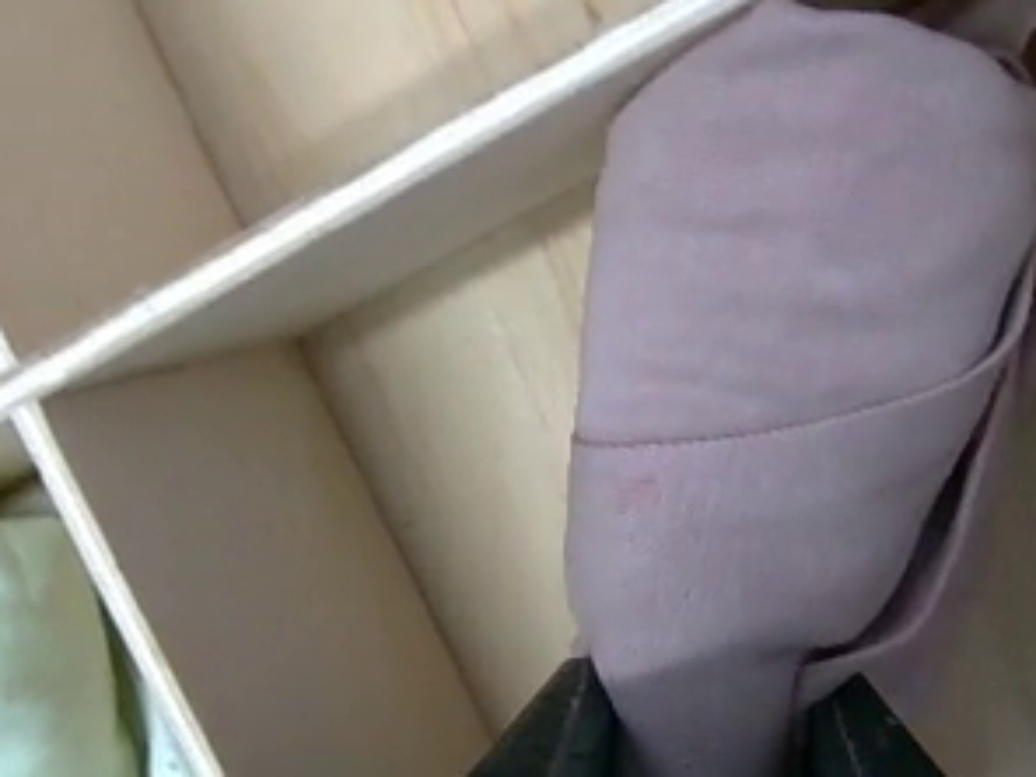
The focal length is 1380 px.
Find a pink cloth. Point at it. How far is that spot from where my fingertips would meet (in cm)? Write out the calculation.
Where the fingertips would meet: pixel (690, 673), depth ~ 14.9 cm
Pink cloth: pixel (869, 215), depth ~ 12.0 cm
Forward = object depth - fingertip depth = 12.0 - 14.9 = -2.9 cm
Right of the fingertips ~ 1.6 cm
Down from the fingertips ~ -4.3 cm
Total distance = sqrt(forward**2 + right**2 + down**2) = sqrt((-2.9)**2 + 1.6**2 + (-4.3)**2) = 5.4 cm
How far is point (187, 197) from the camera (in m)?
0.164
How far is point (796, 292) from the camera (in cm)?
12.2
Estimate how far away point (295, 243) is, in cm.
12.3
